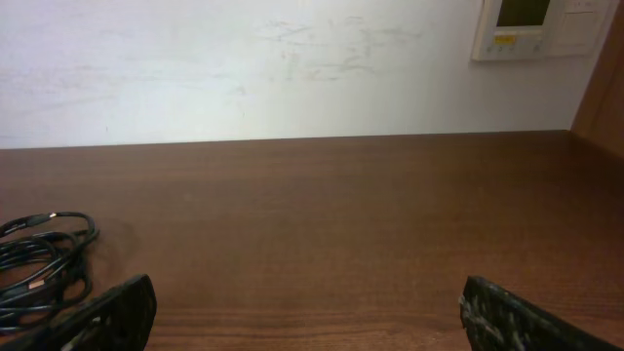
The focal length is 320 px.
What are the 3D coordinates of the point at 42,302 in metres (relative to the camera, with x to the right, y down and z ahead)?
(-0.240, 0.116, 0.282)

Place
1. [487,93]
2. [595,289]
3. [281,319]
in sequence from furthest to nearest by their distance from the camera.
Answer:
[487,93]
[595,289]
[281,319]

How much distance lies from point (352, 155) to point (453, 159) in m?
0.172

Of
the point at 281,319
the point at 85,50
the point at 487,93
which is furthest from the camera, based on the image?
the point at 487,93

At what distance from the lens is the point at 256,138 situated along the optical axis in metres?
0.628

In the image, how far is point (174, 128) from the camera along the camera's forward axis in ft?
1.997

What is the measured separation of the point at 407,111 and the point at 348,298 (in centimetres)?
42.8

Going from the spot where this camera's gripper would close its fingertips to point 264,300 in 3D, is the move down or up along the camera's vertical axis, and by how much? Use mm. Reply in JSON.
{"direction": "down", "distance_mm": 83}

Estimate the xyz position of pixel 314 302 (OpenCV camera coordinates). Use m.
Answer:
(0.005, 0.119, 0.292)

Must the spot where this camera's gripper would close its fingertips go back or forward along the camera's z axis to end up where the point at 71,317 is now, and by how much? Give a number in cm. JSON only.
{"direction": "back", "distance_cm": 2.9}

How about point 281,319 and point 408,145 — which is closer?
point 281,319

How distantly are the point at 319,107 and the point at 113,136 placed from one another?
0.402 metres

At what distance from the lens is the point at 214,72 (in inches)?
21.99

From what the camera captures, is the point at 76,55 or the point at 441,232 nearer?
the point at 441,232

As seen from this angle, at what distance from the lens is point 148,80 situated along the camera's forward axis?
56.0cm

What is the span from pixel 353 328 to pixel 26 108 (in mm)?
683

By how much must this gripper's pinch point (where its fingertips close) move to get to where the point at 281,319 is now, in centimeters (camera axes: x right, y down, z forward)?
(-2.4, 9.2, 18.2)

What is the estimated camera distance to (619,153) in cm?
54.1

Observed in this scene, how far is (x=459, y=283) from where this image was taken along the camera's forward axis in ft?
1.009

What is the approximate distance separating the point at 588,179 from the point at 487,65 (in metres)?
0.250

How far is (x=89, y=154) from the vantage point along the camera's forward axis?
57.9cm

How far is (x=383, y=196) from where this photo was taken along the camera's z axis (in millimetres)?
442

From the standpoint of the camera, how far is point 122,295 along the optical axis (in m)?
0.079

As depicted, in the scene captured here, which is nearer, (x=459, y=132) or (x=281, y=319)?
(x=281, y=319)

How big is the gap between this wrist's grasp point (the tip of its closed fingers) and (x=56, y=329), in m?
0.060

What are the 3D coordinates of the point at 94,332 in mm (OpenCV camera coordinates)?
(-47, 35, 69)

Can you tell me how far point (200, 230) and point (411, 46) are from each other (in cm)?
46.1
